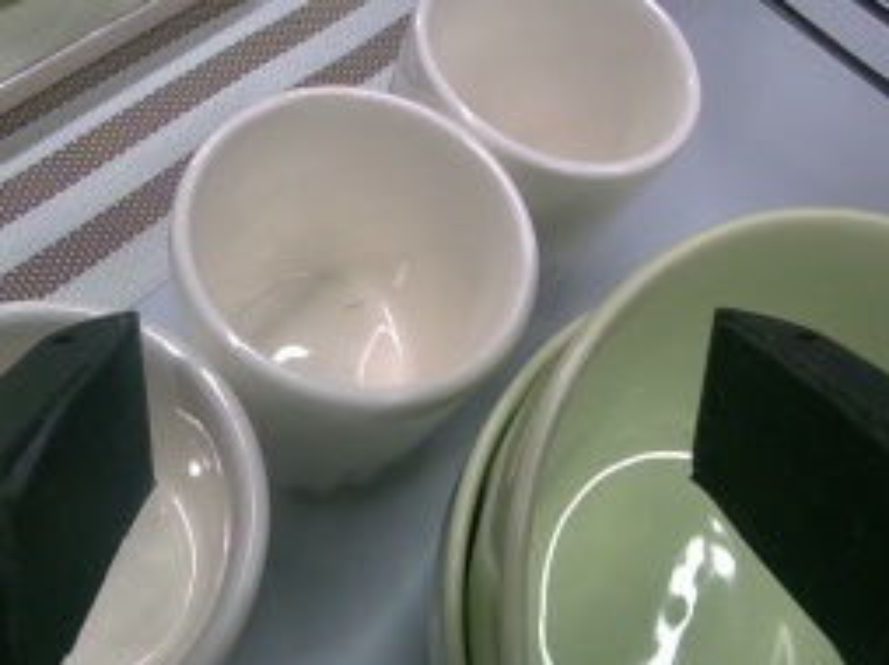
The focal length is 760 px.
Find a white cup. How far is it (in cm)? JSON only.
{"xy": [351, 236], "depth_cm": 17.4}
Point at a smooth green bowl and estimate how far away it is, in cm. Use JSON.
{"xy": [652, 631], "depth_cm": 16.0}
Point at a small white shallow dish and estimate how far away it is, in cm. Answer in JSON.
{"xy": [173, 610], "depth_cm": 15.8}
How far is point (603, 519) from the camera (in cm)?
15.7
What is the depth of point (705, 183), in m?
0.240
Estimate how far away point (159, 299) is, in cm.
18.9
